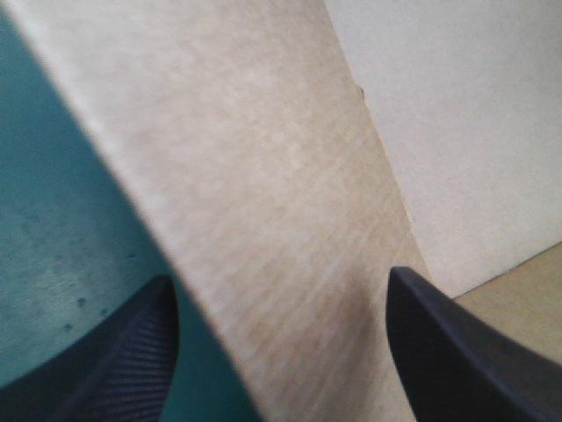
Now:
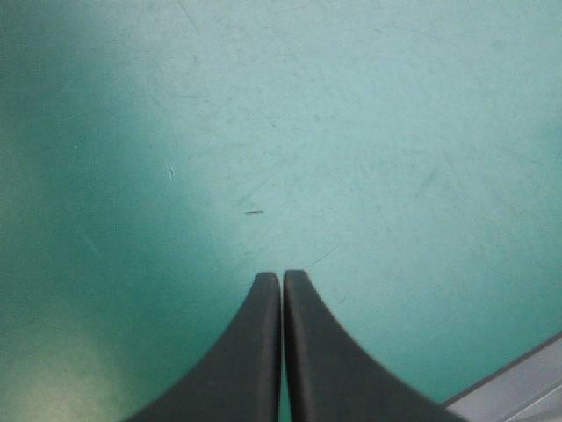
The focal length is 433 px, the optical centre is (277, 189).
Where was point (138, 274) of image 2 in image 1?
out of view
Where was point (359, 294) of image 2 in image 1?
out of view
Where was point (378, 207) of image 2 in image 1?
out of view
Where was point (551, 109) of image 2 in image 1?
out of view
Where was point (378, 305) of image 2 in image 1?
out of view
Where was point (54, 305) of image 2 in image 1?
out of view
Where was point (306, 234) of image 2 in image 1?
out of view
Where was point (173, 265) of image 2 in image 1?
out of view
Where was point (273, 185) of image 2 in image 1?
out of view
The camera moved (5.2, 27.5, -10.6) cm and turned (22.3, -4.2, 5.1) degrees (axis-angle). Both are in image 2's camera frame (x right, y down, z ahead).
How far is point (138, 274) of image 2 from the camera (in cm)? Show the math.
Match in image 1: out of view, so can't triangulate
Depth by eye ≈ 22.4 cm
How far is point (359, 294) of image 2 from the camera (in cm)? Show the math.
Match in image 1: out of view, so can't triangulate
Depth by eye ≈ 22.7 cm
